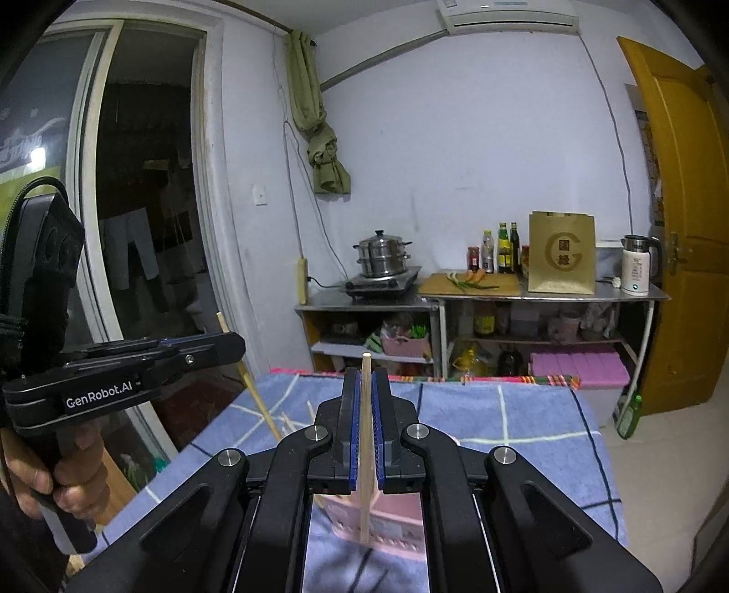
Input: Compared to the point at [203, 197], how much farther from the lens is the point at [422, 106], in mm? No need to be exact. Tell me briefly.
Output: The gap is 178 millimetres.
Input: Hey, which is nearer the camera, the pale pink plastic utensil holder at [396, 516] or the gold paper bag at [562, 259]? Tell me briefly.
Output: Pretty sure it's the pale pink plastic utensil holder.
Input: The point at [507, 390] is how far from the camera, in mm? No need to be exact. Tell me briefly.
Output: Roughly 497 millimetres.
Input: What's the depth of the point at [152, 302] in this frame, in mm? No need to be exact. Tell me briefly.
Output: 2633 millimetres.
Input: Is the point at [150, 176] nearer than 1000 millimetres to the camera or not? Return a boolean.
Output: false
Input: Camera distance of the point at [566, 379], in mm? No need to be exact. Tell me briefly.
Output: About 489 millimetres from the camera.
